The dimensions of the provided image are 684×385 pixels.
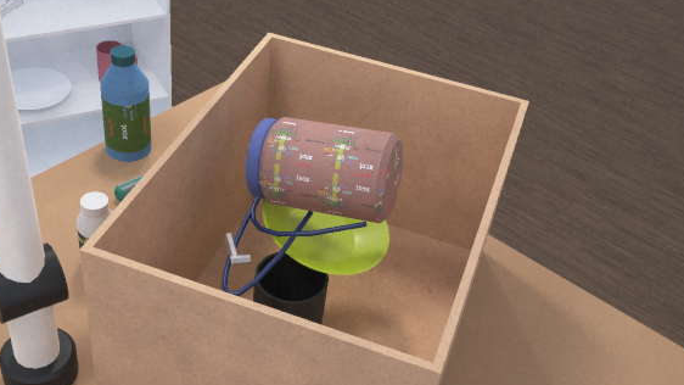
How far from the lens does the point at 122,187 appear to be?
1043mm

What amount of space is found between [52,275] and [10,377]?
12.8 cm

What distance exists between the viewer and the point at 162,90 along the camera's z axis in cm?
235.5

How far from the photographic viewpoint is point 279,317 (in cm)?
64.3

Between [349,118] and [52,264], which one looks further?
[349,118]

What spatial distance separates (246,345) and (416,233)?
0.43 meters

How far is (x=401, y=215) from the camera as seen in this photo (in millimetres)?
1059

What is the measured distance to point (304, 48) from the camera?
0.96 meters

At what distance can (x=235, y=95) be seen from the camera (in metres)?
0.91

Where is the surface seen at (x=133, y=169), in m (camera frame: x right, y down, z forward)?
(-0.273, -0.030, 1.105)

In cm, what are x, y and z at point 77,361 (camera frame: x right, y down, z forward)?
(-26.5, 16.9, 83.5)

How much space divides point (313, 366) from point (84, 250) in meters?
0.20

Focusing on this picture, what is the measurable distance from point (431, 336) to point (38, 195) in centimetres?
51.3

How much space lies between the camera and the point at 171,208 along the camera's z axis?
81.9 cm

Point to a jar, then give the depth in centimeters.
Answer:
(325, 168), 80.0 centimeters

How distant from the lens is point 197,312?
2.199 ft

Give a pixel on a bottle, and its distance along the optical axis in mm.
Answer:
[125, 107], 1063 mm
